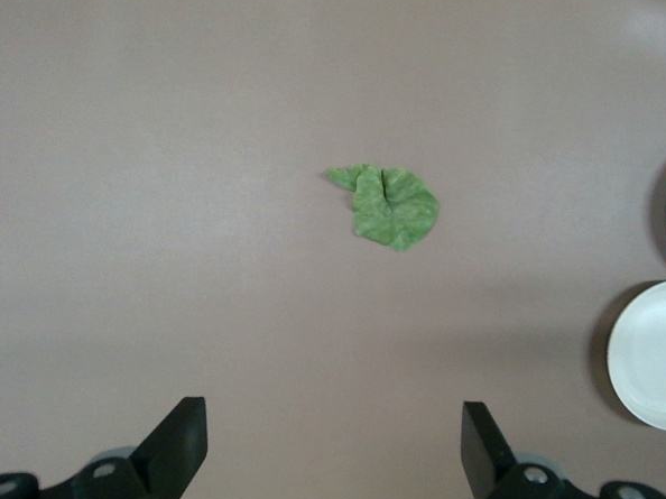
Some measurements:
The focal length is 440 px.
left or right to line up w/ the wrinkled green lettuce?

right

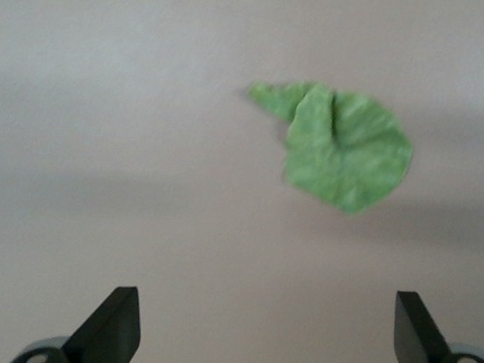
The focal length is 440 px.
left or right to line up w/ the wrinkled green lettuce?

right

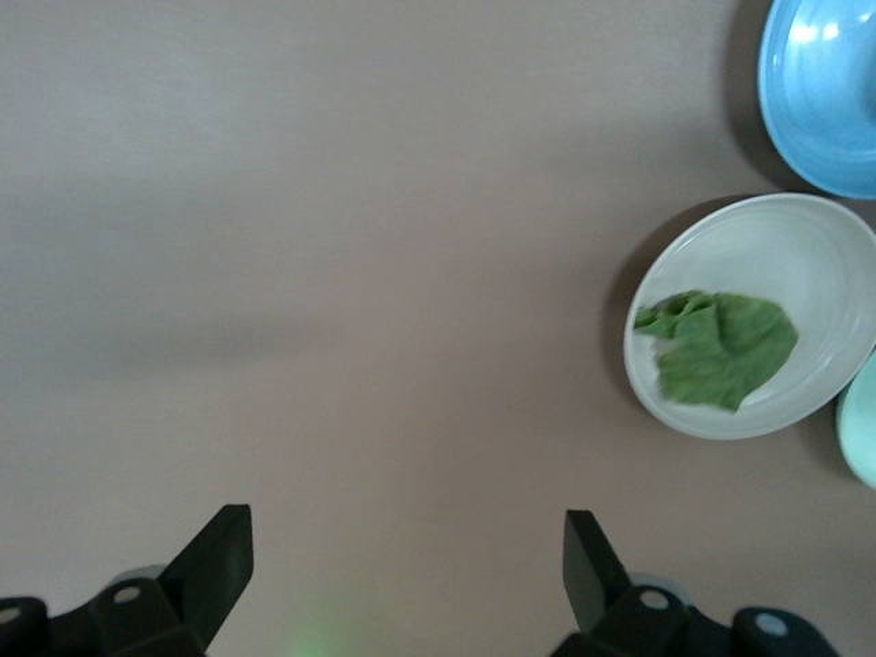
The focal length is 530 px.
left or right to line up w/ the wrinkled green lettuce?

right

